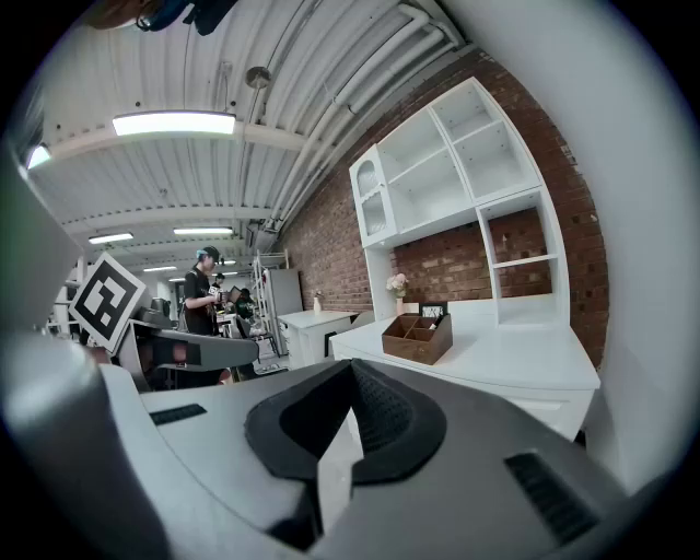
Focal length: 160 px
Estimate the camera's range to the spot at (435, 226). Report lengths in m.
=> approximately 0.813 metres
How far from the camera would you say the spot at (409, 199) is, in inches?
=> approximately 40.1 inches
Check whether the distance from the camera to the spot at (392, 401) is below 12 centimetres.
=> yep
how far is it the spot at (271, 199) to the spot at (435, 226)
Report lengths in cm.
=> approximately 322.6 centimetres
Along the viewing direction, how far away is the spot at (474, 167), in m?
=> approximately 0.689 metres
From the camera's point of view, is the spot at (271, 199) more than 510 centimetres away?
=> nope
